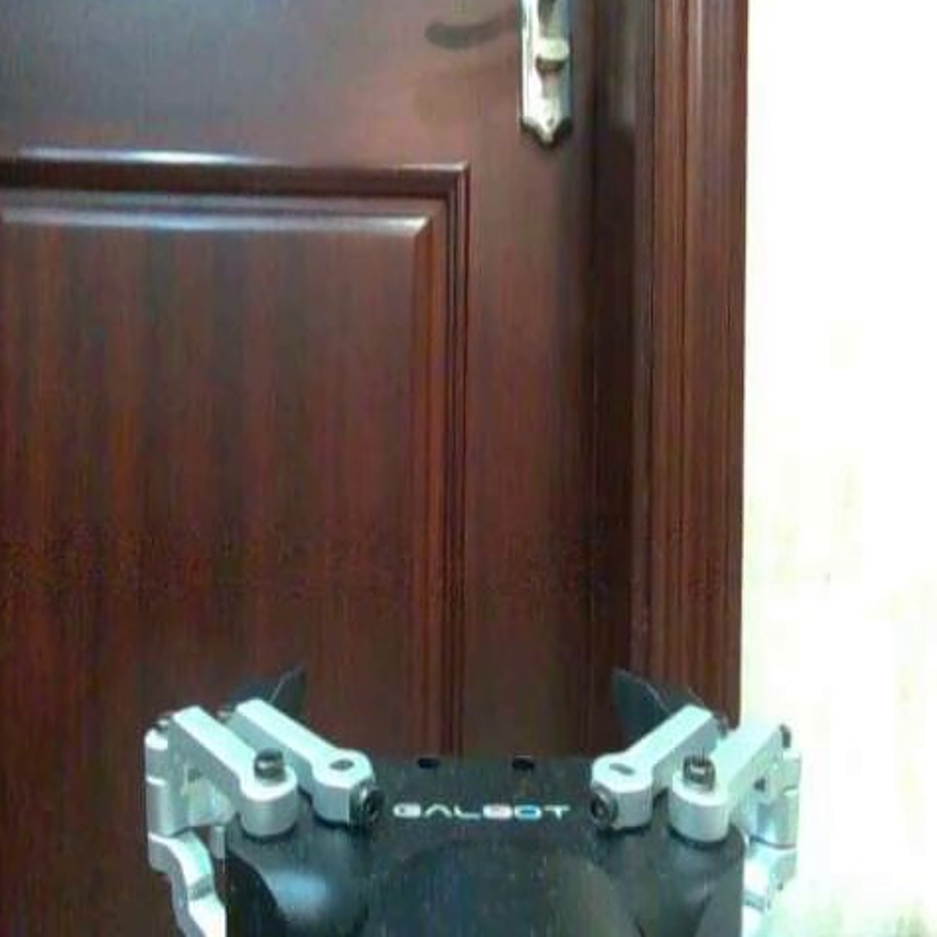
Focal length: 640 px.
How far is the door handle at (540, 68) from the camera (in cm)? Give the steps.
True size ≈ 4.4 cm
Edge pixels: (521, 68), (571, 68)
Size in the image = 571 - 521 = 50 px
Distance from the camera = focal length * true size / size in the image = 640 * 4.4 / 50 = 56.3 cm
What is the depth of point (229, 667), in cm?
58.5
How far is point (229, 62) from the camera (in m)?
0.57
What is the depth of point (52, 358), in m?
0.57
